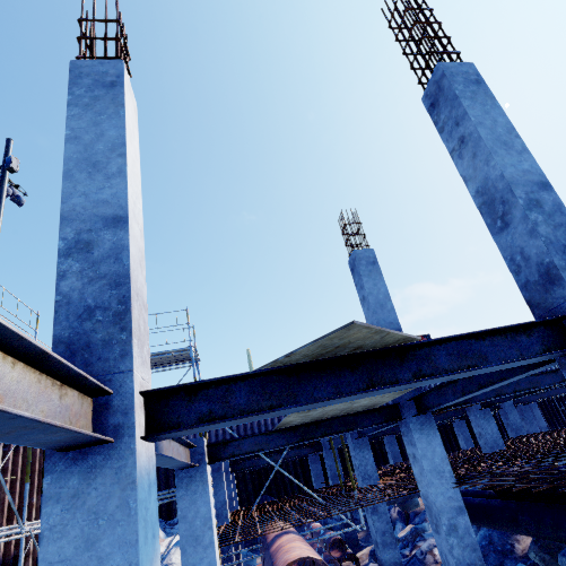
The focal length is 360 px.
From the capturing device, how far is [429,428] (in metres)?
7.68

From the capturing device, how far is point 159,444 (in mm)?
4761

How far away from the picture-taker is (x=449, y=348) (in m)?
3.55

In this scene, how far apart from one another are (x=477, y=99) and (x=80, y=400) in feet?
19.7

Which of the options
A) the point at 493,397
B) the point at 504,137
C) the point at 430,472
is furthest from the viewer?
the point at 493,397

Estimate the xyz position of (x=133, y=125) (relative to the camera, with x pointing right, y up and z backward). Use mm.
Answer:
(-1844, 1945, -4807)

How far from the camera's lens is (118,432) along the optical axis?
271 centimetres

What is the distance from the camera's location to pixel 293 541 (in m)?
7.70

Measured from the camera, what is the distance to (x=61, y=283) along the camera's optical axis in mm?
3275

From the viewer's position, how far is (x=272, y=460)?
643 inches

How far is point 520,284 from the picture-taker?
4356 mm

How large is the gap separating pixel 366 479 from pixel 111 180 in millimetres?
11714

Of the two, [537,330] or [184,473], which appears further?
[184,473]

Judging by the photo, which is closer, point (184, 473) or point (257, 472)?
point (184, 473)

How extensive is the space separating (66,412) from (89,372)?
580 mm

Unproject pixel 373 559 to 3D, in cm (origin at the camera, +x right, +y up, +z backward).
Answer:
(309, -941, -1148)

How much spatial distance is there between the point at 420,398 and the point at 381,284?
311 cm

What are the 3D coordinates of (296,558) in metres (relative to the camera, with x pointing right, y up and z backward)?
(0.26, -4.94, -6.13)

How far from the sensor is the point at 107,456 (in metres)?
2.63

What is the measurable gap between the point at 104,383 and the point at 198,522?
17.1 ft

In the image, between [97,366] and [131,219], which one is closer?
[97,366]

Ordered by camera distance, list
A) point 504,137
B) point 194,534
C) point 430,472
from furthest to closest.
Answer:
point 430,472 → point 194,534 → point 504,137

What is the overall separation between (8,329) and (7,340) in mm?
131
